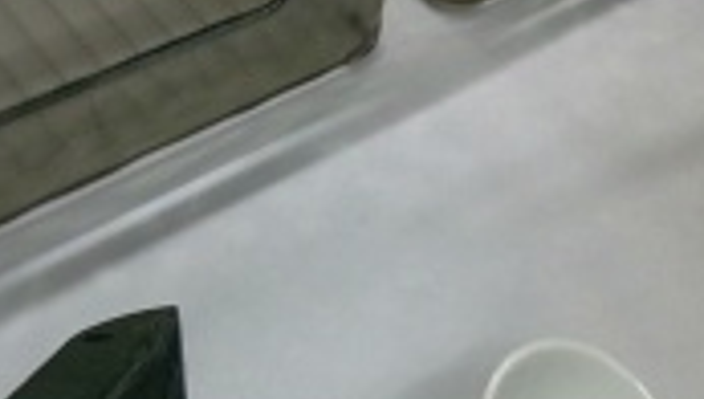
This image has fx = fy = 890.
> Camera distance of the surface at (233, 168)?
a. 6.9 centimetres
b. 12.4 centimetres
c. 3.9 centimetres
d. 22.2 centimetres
d. 22.2 centimetres
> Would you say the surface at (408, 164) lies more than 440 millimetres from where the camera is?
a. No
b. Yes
a. No
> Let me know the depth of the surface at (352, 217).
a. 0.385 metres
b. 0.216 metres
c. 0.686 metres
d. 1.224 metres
b. 0.216 metres
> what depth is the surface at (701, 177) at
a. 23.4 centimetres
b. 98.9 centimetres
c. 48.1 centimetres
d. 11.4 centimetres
a. 23.4 centimetres
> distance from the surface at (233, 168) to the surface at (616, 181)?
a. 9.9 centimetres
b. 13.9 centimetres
a. 9.9 centimetres
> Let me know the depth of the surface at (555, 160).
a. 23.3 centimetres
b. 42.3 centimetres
a. 23.3 centimetres
